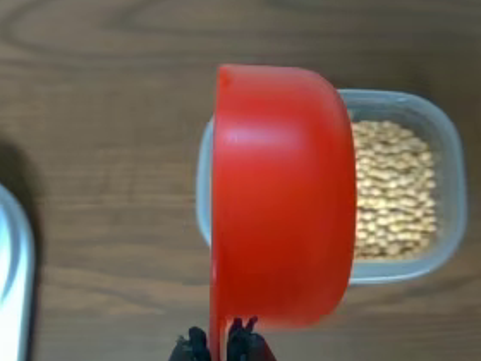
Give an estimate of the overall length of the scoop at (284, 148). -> Maybe 0.052 meters.
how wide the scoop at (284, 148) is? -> Something like 0.026 meters.
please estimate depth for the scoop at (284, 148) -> Around 0.102 meters.
